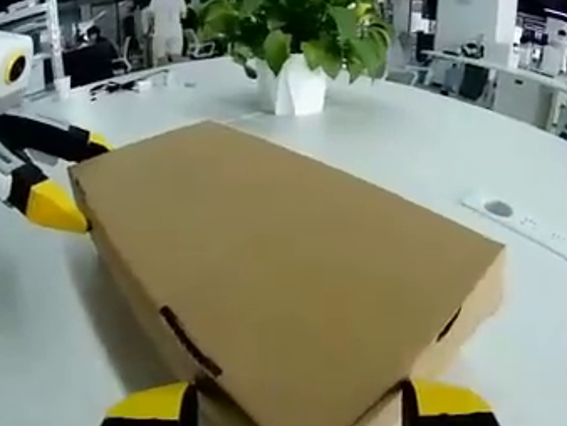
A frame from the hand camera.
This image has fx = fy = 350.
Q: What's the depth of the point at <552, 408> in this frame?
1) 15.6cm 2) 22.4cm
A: 1)
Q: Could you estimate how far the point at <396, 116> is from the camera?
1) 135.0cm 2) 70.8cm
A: 2)
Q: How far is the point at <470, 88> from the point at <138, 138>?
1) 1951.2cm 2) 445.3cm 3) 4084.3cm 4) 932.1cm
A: 2)
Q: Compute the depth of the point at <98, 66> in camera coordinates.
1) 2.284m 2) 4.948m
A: 1)
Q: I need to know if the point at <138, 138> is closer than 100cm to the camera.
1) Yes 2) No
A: 1)
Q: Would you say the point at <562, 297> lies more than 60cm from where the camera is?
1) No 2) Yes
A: 1)
